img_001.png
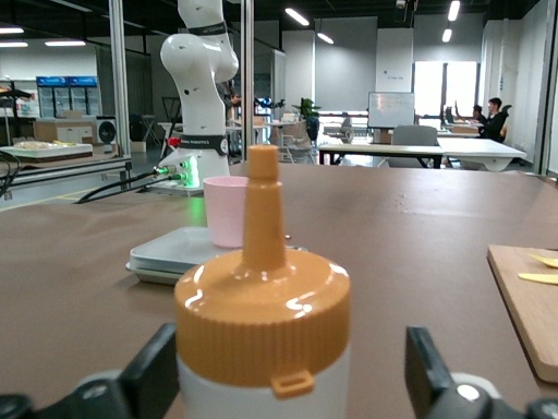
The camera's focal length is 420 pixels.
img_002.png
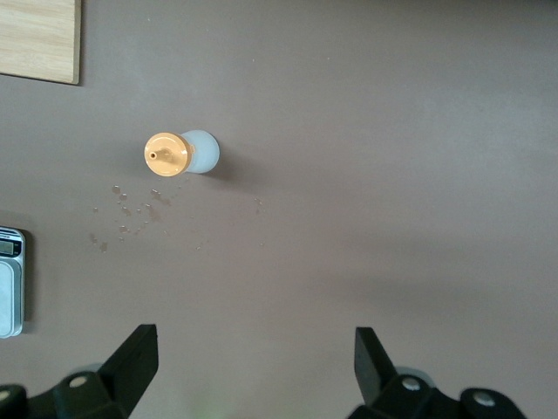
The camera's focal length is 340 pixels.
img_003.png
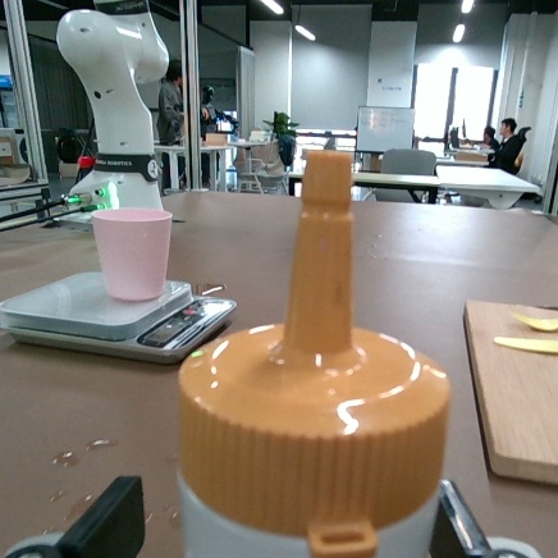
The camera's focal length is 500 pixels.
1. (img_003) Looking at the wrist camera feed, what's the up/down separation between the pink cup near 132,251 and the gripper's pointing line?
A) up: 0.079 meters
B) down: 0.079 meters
A
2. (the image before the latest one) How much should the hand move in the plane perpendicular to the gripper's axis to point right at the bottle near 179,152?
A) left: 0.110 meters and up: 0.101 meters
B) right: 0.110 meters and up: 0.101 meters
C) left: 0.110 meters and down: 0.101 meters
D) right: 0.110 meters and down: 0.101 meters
A
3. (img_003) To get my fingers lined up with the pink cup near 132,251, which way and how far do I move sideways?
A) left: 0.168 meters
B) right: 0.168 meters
A
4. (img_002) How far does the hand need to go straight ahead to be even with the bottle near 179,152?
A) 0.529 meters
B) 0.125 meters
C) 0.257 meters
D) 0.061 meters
C
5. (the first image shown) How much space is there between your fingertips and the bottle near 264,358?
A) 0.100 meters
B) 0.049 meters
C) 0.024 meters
B
